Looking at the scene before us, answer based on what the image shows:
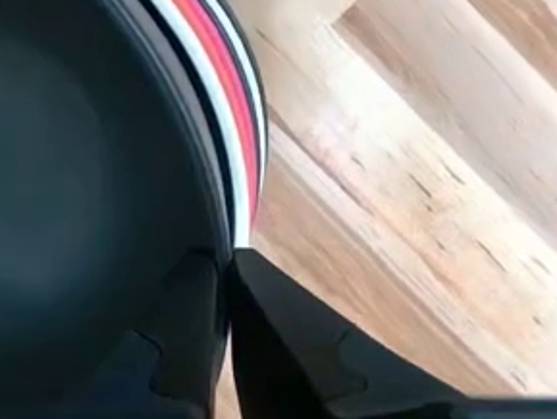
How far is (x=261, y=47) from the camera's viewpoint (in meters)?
0.267

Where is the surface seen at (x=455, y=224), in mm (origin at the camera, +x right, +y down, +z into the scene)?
(76, 6, 294)

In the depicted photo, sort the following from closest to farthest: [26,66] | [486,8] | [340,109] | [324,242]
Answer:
[26,66] < [486,8] < [340,109] < [324,242]

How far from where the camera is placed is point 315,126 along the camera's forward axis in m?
0.279

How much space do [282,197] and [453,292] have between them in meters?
0.090

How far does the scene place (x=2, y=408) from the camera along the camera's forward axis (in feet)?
0.474

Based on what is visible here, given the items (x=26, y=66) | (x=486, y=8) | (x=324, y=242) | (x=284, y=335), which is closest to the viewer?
(x=284, y=335)

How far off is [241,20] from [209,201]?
17.8cm

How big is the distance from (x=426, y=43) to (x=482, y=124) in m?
0.042

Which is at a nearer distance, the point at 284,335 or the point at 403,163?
the point at 284,335

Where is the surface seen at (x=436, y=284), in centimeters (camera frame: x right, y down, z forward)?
(7.0, 3.4, 30.7)

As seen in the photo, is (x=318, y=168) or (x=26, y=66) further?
(x=318, y=168)

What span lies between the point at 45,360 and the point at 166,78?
0.089m

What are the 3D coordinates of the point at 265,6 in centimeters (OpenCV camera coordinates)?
(-0.6, -8.5, 25.9)

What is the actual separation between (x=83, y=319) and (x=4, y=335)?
0.072ft

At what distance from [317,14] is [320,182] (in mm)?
74

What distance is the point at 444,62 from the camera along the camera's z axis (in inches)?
10.41

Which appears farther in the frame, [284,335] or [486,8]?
[486,8]

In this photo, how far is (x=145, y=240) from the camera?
0.145 metres

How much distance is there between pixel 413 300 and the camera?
31.1 cm

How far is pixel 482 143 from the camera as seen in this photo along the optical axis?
0.911 ft

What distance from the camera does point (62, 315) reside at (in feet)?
0.499

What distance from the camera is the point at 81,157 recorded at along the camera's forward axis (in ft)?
0.473
